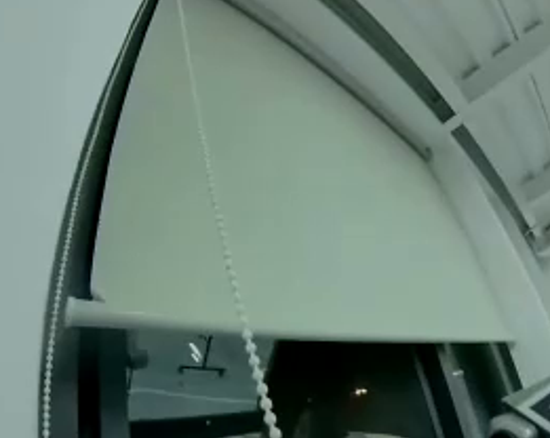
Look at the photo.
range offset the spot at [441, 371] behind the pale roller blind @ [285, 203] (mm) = 76
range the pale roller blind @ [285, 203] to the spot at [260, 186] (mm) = 48
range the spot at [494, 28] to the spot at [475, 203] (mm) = 882
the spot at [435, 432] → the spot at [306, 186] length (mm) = 576
